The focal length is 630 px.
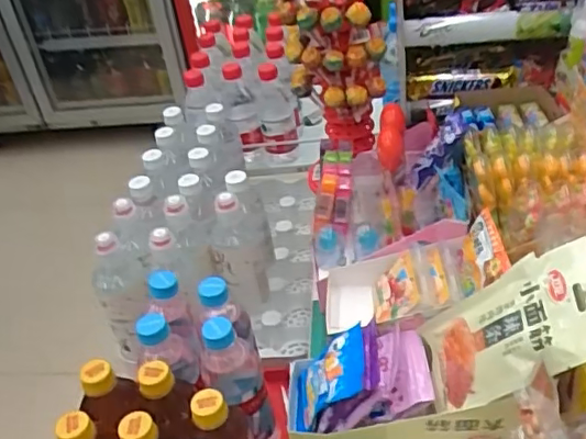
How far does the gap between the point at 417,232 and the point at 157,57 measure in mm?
1904

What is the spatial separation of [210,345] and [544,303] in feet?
1.044

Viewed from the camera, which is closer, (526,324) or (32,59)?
(526,324)

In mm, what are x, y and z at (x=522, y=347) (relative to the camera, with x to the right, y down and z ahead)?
(182, 102, 491)

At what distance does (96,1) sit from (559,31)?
78.75 inches

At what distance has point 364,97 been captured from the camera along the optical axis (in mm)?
797

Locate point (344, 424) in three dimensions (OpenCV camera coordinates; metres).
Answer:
(0.046, 0.184, 0.565)

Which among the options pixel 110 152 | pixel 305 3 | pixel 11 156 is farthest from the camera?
pixel 11 156

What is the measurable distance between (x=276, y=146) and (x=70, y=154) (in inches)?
67.46

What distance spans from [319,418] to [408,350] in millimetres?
102

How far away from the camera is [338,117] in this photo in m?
0.827

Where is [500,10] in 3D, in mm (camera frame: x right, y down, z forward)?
(251, -254, 752)

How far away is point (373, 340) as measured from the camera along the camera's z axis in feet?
1.940

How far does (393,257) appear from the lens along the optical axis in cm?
66.1

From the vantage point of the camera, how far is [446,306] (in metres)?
0.580

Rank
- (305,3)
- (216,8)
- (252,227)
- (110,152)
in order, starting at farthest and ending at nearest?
(110,152) > (216,8) > (252,227) > (305,3)

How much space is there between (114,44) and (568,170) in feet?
6.839

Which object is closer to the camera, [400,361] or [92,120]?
[400,361]

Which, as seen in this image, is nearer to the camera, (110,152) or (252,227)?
(252,227)

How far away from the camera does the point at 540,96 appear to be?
0.779 m

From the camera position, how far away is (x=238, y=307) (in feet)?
2.339

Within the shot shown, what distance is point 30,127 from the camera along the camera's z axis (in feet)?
8.720

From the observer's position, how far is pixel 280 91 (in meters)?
1.050
